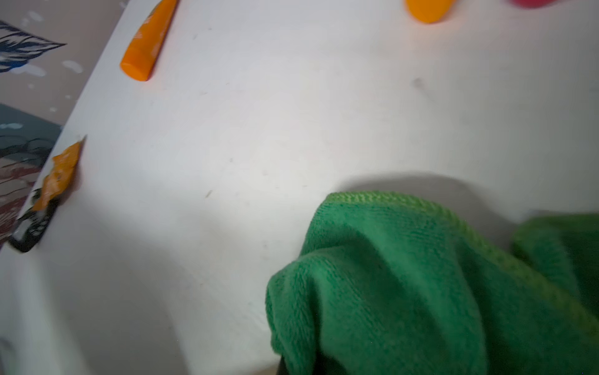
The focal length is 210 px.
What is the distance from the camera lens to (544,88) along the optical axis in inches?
3.54

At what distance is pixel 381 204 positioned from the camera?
0.279 ft

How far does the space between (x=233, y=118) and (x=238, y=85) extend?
0.03 m

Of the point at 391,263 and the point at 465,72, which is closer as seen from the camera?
the point at 391,263

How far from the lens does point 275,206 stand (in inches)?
5.16

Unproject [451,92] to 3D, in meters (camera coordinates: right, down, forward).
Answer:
(0.076, -0.044, 0.105)

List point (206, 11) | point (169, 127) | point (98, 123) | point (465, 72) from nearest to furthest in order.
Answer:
point (465, 72) < point (169, 127) < point (206, 11) < point (98, 123)

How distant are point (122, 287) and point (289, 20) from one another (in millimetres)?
251

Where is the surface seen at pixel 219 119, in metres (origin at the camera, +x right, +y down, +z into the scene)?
(-0.068, -0.052, 0.176)

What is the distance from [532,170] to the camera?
0.09 m

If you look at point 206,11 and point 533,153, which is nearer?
point 533,153

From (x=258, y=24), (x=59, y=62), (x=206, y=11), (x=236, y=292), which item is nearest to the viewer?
(x=236, y=292)

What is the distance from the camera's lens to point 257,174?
14.3 centimetres

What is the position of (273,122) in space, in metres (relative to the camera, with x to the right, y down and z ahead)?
(-0.019, -0.042, 0.149)

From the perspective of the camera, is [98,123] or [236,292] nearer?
[236,292]

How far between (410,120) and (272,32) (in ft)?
0.44

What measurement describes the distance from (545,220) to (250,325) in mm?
142

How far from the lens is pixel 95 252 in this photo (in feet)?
0.70

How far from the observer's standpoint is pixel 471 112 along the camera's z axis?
99 mm

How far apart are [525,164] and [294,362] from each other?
0.12m

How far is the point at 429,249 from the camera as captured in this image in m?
0.07

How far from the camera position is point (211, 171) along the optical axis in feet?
0.54

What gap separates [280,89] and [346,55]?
5.0cm
